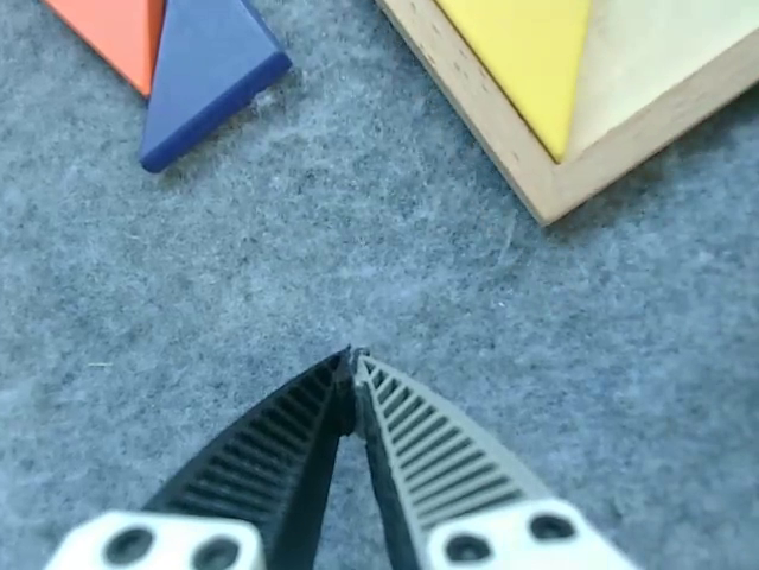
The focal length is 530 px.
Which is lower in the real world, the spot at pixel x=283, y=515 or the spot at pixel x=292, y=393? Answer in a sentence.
It's the spot at pixel x=292, y=393.

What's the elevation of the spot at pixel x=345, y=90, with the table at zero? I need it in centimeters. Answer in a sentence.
Its height is 0.0 cm.

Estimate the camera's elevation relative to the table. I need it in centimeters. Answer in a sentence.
The camera is at 13.1 cm.

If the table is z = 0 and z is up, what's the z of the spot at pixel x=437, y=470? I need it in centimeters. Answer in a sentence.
Its height is 4.1 cm.

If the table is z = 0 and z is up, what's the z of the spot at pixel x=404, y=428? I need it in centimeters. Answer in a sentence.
It's 3.2 cm up.

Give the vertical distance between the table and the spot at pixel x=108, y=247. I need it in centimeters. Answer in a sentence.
It's 0.0 cm up.

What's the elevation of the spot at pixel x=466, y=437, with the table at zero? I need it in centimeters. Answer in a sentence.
It's 3.4 cm up.

